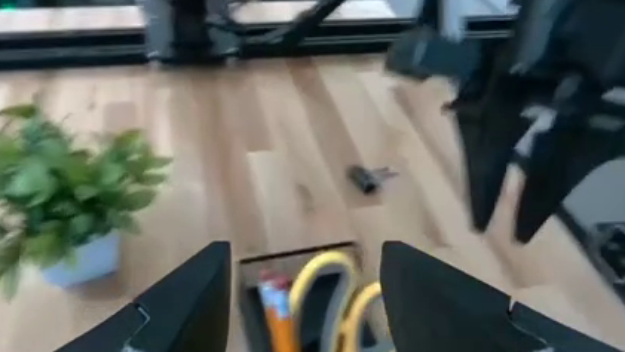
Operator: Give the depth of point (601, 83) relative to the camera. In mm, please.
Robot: The depth is 263 millimetres.
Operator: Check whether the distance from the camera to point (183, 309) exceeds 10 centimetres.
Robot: no
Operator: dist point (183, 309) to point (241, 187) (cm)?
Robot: Around 44.9 centimetres, point to point.
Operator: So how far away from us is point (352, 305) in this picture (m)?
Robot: The camera is 0.277 metres from point (352, 305).
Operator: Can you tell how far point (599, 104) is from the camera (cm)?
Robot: Maybe 27.7 centimetres.
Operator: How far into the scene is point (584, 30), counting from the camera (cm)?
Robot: Around 26.0 centimetres.
